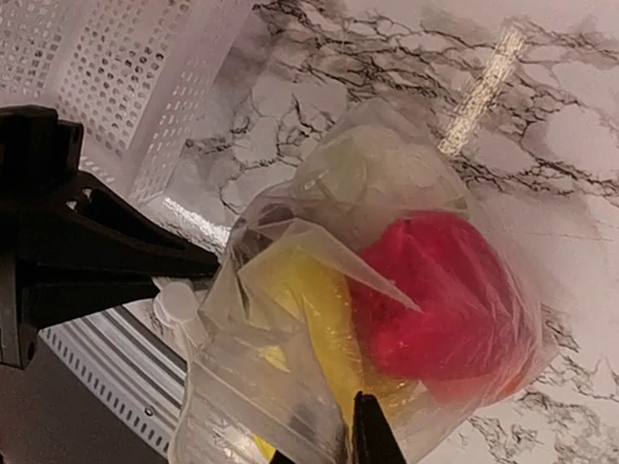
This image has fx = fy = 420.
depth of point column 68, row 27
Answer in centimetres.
35.8 cm

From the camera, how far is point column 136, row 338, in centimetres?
38.9 cm

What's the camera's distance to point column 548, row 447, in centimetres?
28.4 cm

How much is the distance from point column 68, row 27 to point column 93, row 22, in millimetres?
35 mm

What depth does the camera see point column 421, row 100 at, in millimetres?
280 mm

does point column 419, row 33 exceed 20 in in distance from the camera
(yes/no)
no

